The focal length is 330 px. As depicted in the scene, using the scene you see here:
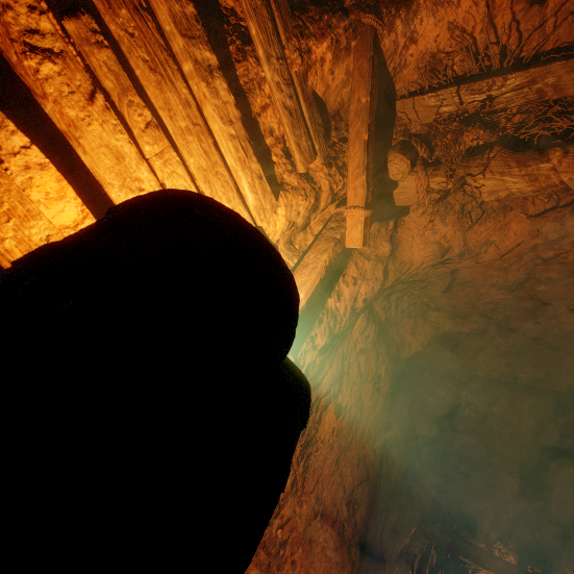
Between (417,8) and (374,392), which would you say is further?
(374,392)

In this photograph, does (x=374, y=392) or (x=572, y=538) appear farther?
(x=572, y=538)

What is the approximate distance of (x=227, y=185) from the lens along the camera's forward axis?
2119 millimetres

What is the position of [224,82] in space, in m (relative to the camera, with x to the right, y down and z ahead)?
(-0.38, -1.23, 2.01)

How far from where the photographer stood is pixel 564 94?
2.68m

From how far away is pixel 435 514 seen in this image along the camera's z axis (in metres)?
8.70

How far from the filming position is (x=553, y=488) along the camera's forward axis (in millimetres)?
6611

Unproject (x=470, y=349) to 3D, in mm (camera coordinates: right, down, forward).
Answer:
(3189, 1084, 5792)

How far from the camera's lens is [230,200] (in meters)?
2.15

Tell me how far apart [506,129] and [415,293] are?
263cm

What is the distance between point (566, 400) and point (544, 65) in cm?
594

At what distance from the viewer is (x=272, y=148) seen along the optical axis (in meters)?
2.72

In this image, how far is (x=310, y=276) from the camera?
252cm

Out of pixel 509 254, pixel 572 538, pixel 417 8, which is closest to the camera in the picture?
pixel 417 8

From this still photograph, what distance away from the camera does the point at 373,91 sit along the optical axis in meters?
2.77

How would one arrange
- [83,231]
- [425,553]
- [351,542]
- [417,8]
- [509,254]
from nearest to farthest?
[83,231] < [417,8] < [509,254] < [351,542] < [425,553]

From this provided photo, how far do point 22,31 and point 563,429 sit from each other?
8.48 m

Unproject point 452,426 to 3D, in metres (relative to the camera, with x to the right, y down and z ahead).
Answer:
(3.69, 3.10, 7.42)

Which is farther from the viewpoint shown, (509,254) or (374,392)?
(374,392)

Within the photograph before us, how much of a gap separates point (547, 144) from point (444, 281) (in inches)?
87.5

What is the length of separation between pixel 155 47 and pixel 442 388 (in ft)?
25.3

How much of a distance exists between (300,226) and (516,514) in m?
8.89

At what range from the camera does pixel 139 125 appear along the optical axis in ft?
5.35
